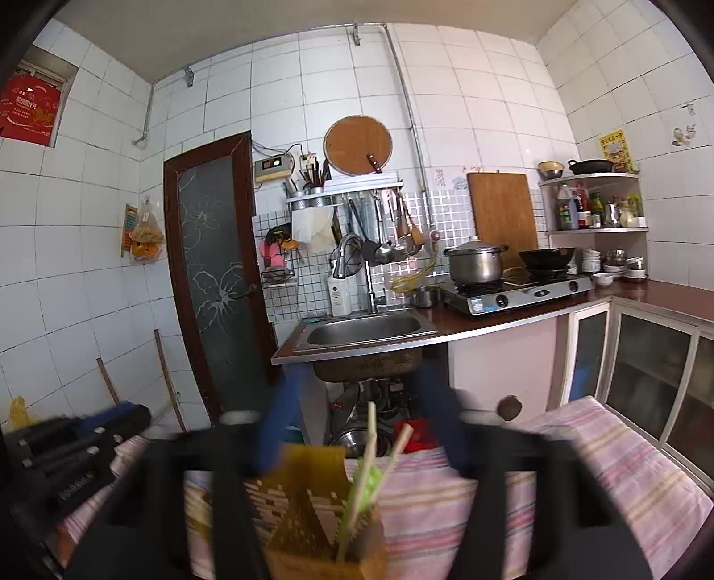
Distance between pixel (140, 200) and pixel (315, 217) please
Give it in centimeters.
130.5
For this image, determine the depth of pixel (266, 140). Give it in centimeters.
133.7
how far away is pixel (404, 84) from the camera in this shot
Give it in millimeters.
1268
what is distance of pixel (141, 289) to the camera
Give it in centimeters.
138.2
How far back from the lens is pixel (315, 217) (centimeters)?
127.0
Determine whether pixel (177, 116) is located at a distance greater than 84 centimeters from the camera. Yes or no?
yes
